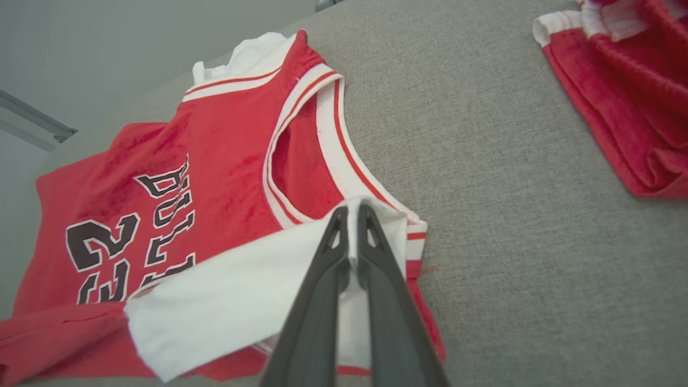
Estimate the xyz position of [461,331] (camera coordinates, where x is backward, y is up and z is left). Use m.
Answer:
(-0.124, -0.066, -0.057)

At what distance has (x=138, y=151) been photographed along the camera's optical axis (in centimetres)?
25.1

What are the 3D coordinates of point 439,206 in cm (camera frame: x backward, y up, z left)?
(-14.9, -0.8, -5.5)

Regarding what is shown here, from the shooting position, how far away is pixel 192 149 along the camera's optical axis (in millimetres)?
228

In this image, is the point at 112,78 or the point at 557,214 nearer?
the point at 557,214

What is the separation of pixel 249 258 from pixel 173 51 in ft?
2.612

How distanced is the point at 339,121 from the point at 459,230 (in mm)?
114

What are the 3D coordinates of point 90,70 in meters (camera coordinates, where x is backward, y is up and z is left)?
(-0.710, 0.347, 0.707)

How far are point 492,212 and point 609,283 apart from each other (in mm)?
56

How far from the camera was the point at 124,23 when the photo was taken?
612mm

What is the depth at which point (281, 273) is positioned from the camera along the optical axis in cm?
11.8

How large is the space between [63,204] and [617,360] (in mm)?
466

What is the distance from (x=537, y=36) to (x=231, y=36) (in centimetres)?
69.8

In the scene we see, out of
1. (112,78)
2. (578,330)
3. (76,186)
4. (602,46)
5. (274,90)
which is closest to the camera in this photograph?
(578,330)

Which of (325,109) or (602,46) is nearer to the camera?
(602,46)

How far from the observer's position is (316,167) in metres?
0.185

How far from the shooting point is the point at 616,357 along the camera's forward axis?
0.102m

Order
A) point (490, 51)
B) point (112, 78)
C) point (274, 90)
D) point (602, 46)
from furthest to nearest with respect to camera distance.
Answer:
point (112, 78) > point (274, 90) > point (490, 51) > point (602, 46)

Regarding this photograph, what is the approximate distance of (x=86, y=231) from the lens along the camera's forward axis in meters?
0.233

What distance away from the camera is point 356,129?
19.3cm

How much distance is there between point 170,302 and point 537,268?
6.61 inches

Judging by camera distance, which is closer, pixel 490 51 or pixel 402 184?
pixel 402 184

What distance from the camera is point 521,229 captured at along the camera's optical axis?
5.16 inches
